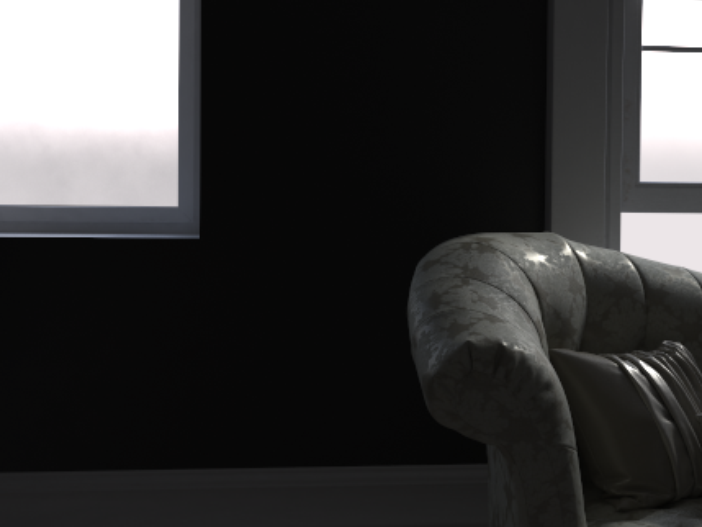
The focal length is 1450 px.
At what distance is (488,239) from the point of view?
12.9 feet

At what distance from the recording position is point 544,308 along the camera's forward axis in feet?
12.7

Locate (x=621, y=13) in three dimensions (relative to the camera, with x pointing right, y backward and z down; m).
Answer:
(0.89, -4.70, -0.82)

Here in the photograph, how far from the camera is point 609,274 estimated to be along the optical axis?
4.16 meters

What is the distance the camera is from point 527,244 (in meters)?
4.02

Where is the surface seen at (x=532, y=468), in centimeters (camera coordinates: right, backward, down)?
(40, -321, 46)

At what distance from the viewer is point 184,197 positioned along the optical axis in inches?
201

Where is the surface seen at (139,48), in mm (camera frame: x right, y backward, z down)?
(-717, -5112, -741)

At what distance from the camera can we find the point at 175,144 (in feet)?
16.9

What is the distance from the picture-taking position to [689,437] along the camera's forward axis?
3.76 m

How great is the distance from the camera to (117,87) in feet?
16.8

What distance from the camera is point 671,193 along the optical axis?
4.79m
